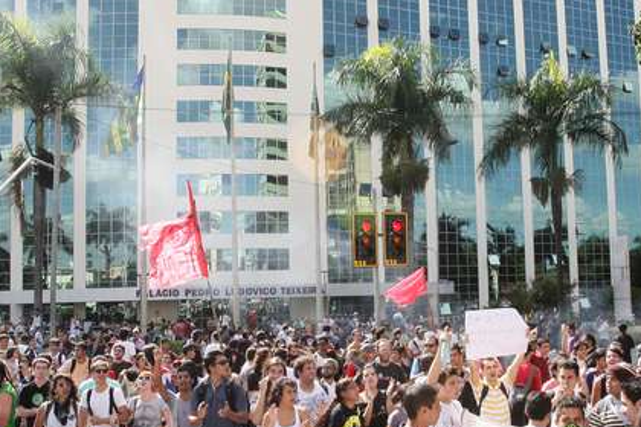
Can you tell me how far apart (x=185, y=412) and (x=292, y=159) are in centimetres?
4017

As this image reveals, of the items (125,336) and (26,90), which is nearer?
(125,336)

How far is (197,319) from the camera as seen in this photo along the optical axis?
151 feet

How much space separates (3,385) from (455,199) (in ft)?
147

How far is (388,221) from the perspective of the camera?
1576cm

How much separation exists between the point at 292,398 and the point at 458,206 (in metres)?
45.0

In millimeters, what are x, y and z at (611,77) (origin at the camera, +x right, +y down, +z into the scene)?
(21982, -10327, 55876)

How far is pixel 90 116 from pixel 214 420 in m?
42.4

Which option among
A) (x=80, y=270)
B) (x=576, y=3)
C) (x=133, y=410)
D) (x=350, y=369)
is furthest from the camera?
(x=576, y=3)

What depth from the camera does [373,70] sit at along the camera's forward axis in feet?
102

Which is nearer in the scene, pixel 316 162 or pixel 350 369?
pixel 350 369

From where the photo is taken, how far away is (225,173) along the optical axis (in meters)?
47.2

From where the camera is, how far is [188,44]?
1907 inches

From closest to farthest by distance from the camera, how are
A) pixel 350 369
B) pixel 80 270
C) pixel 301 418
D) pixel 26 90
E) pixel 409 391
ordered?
pixel 409 391, pixel 301 418, pixel 350 369, pixel 26 90, pixel 80 270

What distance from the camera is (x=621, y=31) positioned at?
5765 centimetres

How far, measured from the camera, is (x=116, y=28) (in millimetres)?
48835

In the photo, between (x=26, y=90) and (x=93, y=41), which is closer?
(x=26, y=90)

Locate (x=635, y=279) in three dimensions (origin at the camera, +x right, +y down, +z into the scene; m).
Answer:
(22.88, 4.79, 52.73)

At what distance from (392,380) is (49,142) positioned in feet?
108

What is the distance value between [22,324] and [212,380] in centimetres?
3698

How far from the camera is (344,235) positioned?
47.9m

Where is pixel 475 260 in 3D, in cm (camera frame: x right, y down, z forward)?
(1065, 320, 5081)

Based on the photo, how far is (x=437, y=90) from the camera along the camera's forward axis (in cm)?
3096
